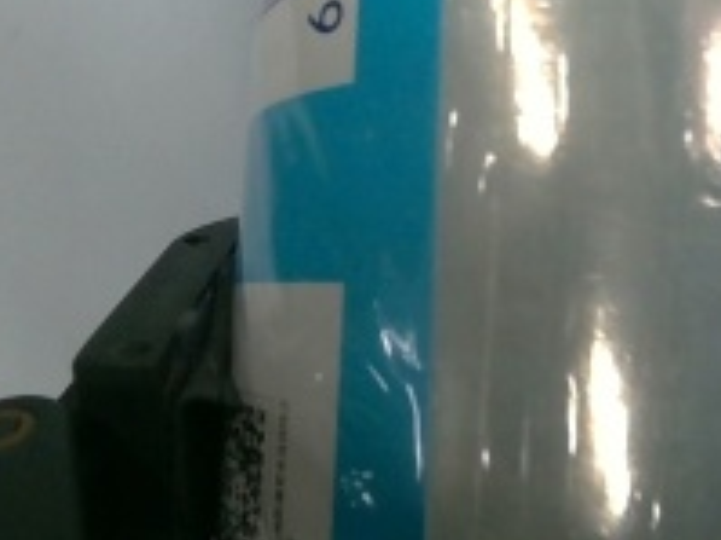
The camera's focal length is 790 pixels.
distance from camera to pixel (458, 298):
2.5 inches.
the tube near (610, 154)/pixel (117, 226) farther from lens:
Pixel (117, 226).
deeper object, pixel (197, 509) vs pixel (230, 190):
Pixel (230, 190).
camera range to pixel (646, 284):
2.5 inches.
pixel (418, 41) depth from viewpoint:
2.6 inches.
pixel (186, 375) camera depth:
2.9 inches.
